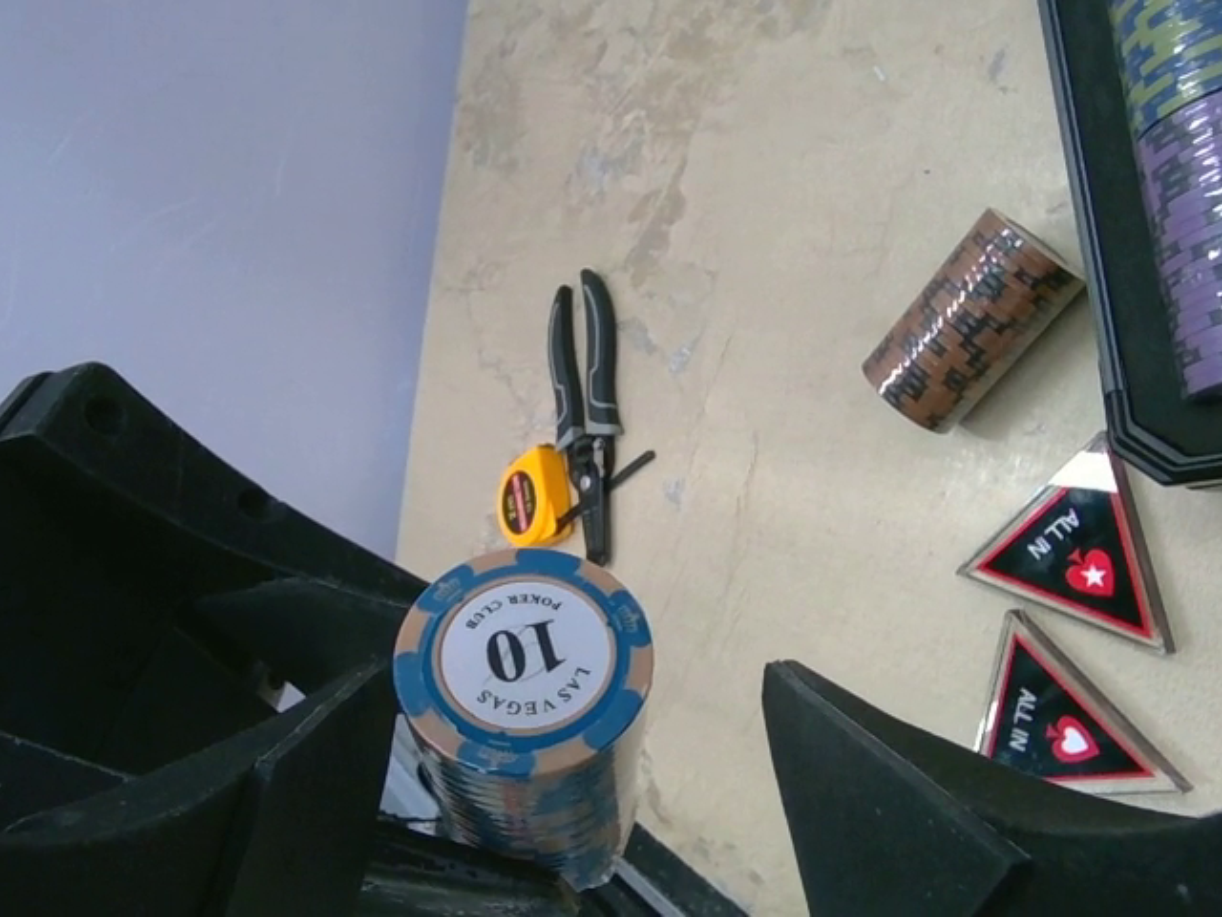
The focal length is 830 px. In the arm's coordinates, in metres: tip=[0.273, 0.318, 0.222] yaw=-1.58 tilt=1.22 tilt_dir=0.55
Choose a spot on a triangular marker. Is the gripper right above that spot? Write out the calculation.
Triangular marker: at (1062, 558)
Going straight down, the gripper lands at: (1114, 645)
Gap right in the image ≈ -0.009 m
Gap up in the image ≈ 0.028 m
Image right, in the arm's axes = (cos(yaw), sin(yaw)) = (cos(-1.58), sin(-1.58)) = (-0.009, -1.000)
Image up, in the arm's axes = (-sin(yaw), cos(yaw)) = (1.000, -0.009)
Move = gap right × image right + gap up × image up = -0.009 × (-0.009, -1.000) + 0.028 × (1.000, -0.009) = (0.028, 0.009) m
Goal = tip + move = (0.273, 0.318) + (0.028, 0.009) = (0.301, 0.327) m
Distance to move = √(0.028² + 0.009²) = 0.029 m
Lined up (within 0.02 m)? 0.029 ≥ 0.02, so no
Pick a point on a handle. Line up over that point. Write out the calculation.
Handle: at (602, 310)
Going straight down, the gripper lands at: (1114, 645)
Gap right in the image ≈ -0.246 m
Gap up in the image ≈ 0.189 m
Image right, in the arm's axes = (cos(yaw), sin(yaw)) = (cos(-1.58), sin(-1.58)) = (-0.009, -1.000)
Image up, in the arm's axes = (-sin(yaw), cos(yaw)) = (1.000, -0.009)
Move = gap right × image right + gap up × image up = -0.246 × (-0.009, -1.000) + 0.189 × (1.000, -0.009) = (0.191, 0.244) m
Goal = tip + move = (0.273, 0.318) + (0.191, 0.244) = (0.464, 0.562) m
Distance to move = √(0.191² + 0.244²) = 0.310 m
Lined up before moving (within 0.02 m)? 0.310 ≥ 0.02, so no
